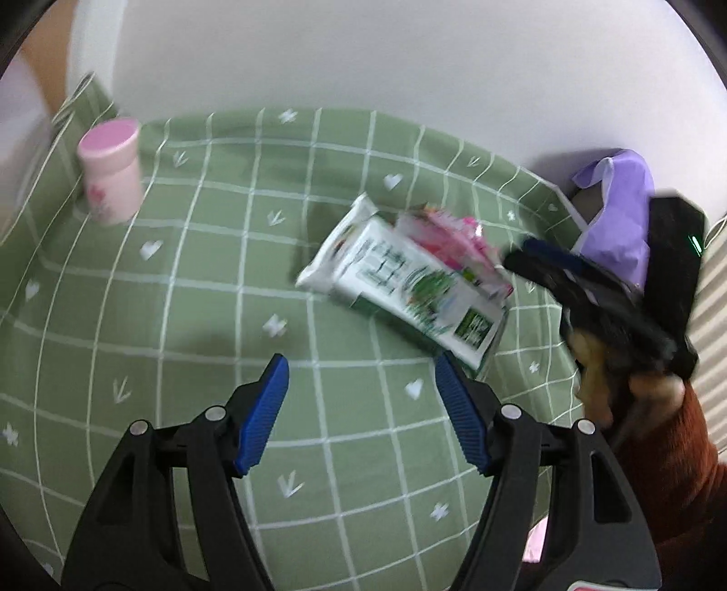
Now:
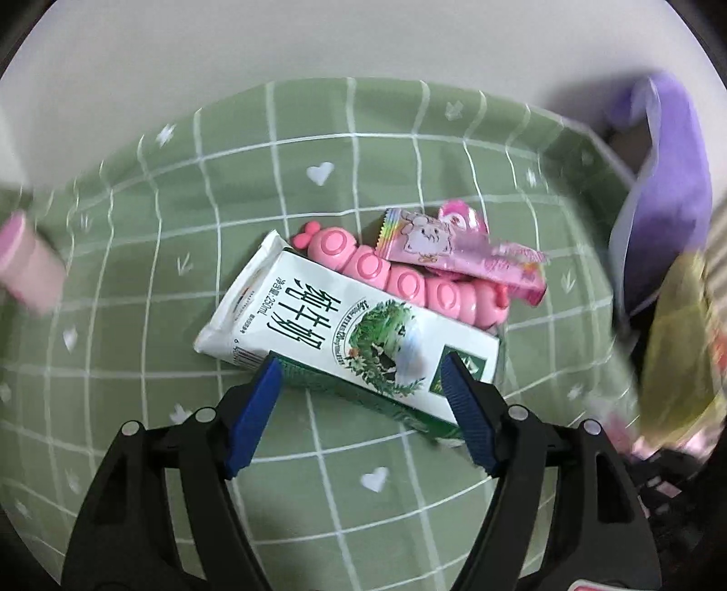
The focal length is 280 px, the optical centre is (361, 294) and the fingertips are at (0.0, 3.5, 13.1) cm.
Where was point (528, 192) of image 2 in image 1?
[508, 224]
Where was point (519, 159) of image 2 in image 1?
[506, 201]
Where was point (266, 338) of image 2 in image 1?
[356, 281]
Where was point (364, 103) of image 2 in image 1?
[425, 144]
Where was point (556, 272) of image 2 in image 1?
[522, 278]
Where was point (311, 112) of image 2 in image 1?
[396, 140]
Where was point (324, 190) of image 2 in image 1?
[390, 193]
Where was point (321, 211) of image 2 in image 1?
[387, 205]
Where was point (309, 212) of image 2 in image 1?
[379, 204]
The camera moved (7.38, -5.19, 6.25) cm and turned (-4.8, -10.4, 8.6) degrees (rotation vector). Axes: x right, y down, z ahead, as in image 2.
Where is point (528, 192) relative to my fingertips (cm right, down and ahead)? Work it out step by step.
Same point in image 1: (508, 224)
Lens distortion: noticeable, but triangulation still works here
Corrected for the turn = (508, 224) rotated by (4.8, 10.4, -8.6) degrees = (570, 159)
Parallax in x = 570 − 528 = 42 px
Pixels from centre = 570 − 361 = 209 px
Depth = (focal length × move right − pixels from centre × move ahead) ÷ parallax = (280 × 7.38 − 209 × 6.25) ÷ 42 = (2066.4 − 1306.25) ÷ 42 = 760.15 ÷ 42 = 18.1 cm
Right of the camera ≈ 13.2 cm
Down from the camera ≈ -8.0 cm
Offset = (right, down, depth) − fingertips = (13.2, -8.0, 18.1) − (0.0, 3.5, 13.1) = (13.2, -11.5, 5.0) cm
Between the fingers? no
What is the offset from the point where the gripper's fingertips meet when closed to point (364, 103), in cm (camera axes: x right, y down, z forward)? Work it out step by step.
Same point in image 1: (425, 144)
Lens distortion: too large to triangulate
Depth ≈ 14.2 cm
Right of the camera ≈ 0.2 cm
Down from the camera ≈ -11.6 cm
Offset = (right, down, depth) − fingertips = (0.2, -11.6, 14.2) − (0.0, 3.5, 13.1) = (0.2, -15.1, 1.1) cm
Between the fingers? no
